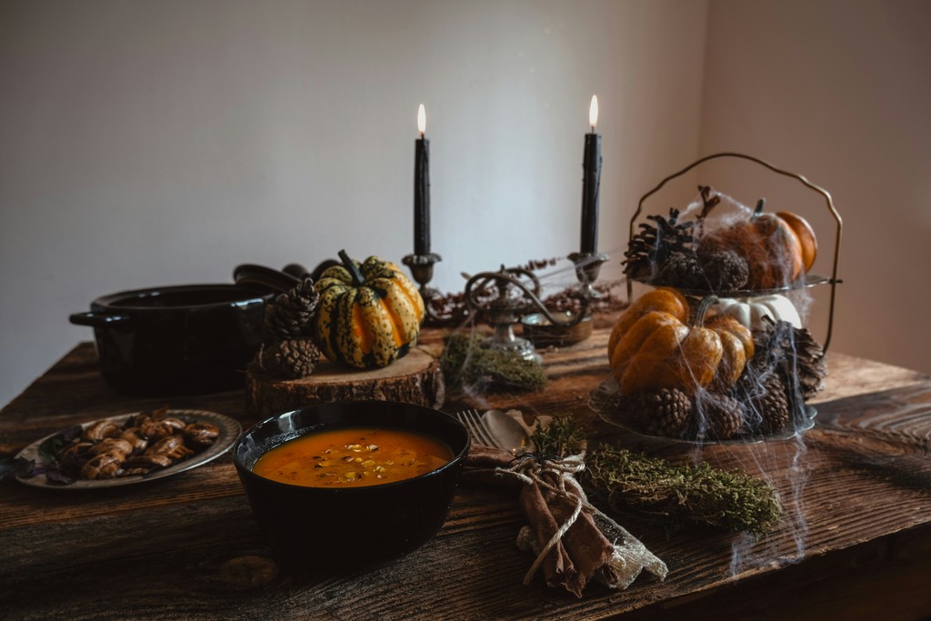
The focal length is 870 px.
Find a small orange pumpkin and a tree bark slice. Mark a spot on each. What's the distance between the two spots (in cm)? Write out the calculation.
Small orange pumpkin: pixel (675, 346), depth ≈ 78.2 cm
Tree bark slice: pixel (348, 385), depth ≈ 83.0 cm
Difference across the image ≈ 30.2 cm
Depth difference = 83.0 − 78.2 = 4.8 cm
Total distance = √(difference across the image² + depth difference²) = √(30.2² + 4.8²) = 30.6 cm
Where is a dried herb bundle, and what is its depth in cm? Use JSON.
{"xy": [668, 486], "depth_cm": 65.1}
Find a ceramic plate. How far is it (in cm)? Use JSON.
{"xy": [616, 418], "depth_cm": 78.1}
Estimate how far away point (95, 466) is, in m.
0.69
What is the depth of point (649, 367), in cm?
79.1
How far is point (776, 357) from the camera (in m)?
0.81
